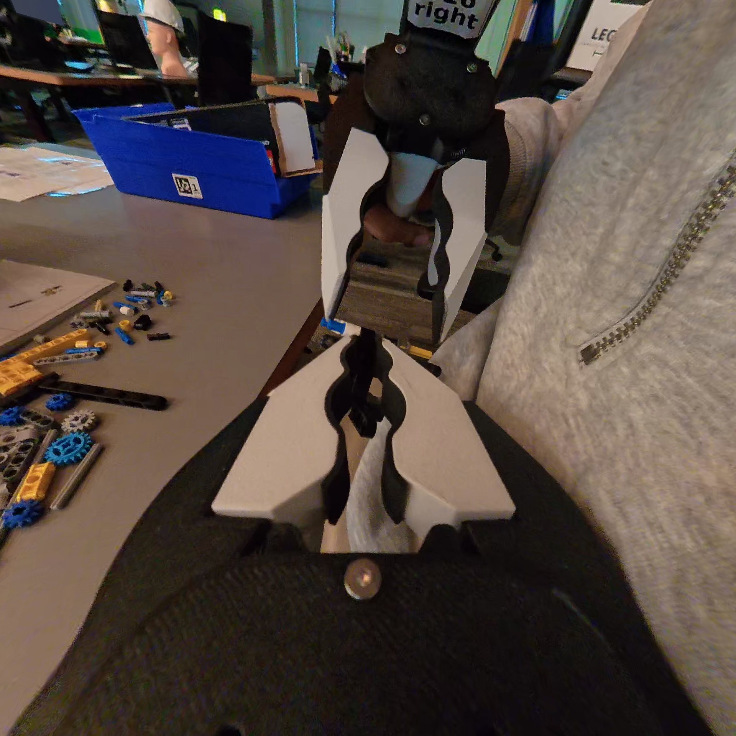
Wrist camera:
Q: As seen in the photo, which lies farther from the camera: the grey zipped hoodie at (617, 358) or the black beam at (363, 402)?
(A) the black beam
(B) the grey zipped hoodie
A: A
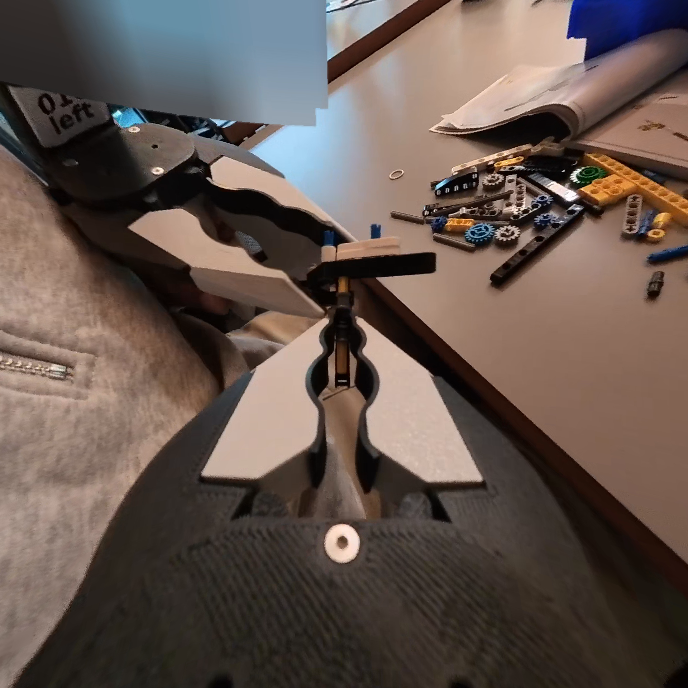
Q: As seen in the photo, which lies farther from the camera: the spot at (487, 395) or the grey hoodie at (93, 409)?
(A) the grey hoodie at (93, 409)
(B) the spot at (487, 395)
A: B
